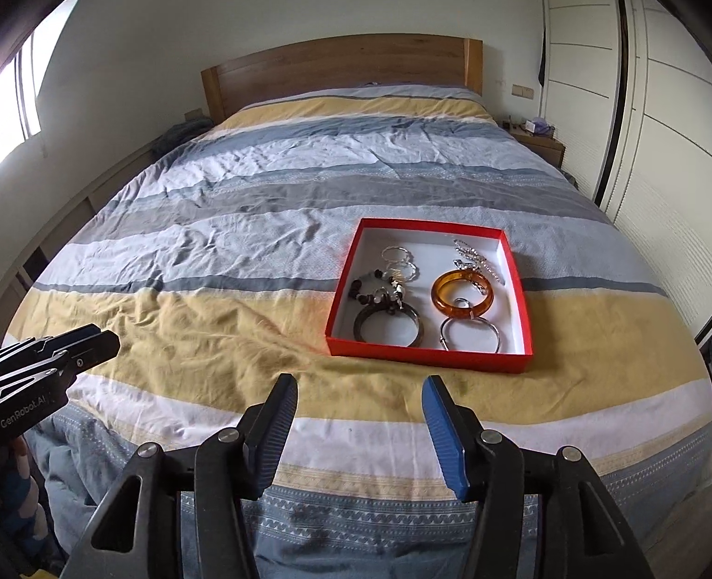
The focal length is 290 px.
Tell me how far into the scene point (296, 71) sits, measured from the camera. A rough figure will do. Its depth is about 1.42 m.
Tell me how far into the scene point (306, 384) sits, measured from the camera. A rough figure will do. Its depth is about 0.27 m.
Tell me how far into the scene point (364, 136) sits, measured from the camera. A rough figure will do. Its depth is about 0.88 m.
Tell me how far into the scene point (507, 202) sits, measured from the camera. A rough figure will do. Its depth is about 0.48 m.
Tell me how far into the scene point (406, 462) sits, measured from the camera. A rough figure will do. Its depth is about 0.20 m.
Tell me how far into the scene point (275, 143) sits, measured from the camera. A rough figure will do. Its depth is about 0.93 m.
